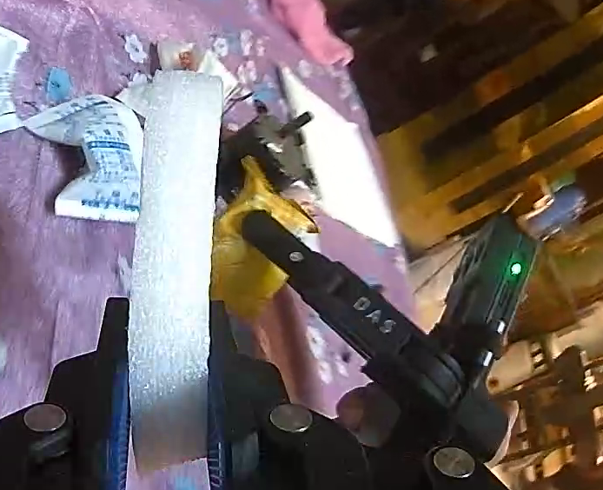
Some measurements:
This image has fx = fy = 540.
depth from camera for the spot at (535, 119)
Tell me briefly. The camera is 215 centimetres from the spot at (535, 119).
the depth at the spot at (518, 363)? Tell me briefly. Its depth is about 382 centimetres.
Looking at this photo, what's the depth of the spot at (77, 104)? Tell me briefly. 28 centimetres, roughly.
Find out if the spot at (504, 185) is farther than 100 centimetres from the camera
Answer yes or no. yes
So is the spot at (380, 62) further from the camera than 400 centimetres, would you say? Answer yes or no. no
